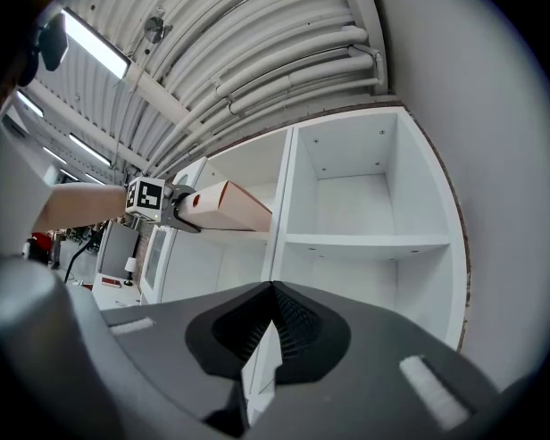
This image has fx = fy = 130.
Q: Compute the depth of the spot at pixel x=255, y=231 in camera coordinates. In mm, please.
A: 265mm.
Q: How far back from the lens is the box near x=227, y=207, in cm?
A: 21.8cm.
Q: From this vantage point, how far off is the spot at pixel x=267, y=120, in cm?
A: 93.5cm.
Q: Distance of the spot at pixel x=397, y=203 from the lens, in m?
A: 0.300m.
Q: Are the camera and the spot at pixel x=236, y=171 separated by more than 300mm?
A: Yes.
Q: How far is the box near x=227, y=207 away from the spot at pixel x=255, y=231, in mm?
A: 77mm.
